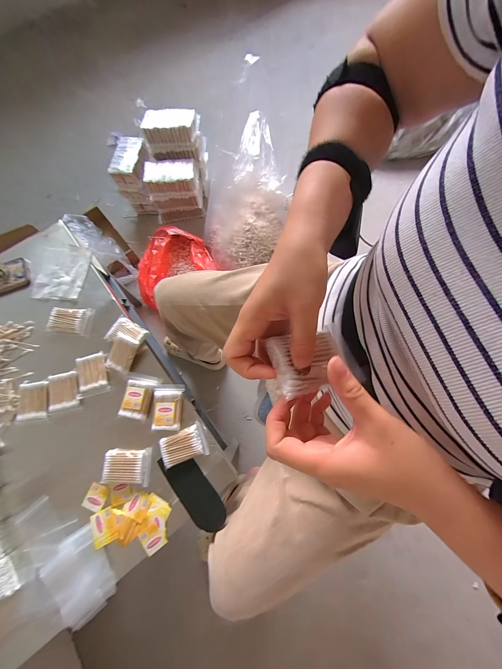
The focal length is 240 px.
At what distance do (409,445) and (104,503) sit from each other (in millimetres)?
536

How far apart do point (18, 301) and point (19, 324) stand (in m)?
0.061

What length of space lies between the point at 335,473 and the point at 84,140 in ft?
5.921

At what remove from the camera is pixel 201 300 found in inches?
18.89

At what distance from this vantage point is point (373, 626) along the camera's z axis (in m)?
0.777

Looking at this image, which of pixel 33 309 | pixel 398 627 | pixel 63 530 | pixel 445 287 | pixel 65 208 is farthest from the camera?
pixel 65 208

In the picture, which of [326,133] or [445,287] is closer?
[445,287]

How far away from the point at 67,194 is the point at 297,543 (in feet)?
5.387

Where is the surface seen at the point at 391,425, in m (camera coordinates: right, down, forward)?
(0.101, 0.065, 0.171)

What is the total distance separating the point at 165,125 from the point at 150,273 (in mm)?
561

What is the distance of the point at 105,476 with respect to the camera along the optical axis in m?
0.451

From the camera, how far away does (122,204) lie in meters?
1.164

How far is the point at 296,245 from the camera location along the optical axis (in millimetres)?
188

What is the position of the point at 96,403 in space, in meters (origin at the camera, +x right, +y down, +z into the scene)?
(-0.328, 0.147, 0.506)

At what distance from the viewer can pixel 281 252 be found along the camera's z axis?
0.197 m

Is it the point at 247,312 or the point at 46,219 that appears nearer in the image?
the point at 247,312

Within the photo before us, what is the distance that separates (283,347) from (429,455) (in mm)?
129

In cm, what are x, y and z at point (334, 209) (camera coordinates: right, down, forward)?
(7.5, -11.3, 21.5)

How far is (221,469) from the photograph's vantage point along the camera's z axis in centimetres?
46.9

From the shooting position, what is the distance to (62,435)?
1.702ft

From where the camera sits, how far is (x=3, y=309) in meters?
0.559

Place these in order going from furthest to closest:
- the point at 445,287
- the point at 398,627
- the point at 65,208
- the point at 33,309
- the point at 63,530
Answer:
1. the point at 65,208
2. the point at 398,627
3. the point at 33,309
4. the point at 63,530
5. the point at 445,287

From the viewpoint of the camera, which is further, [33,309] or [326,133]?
[33,309]
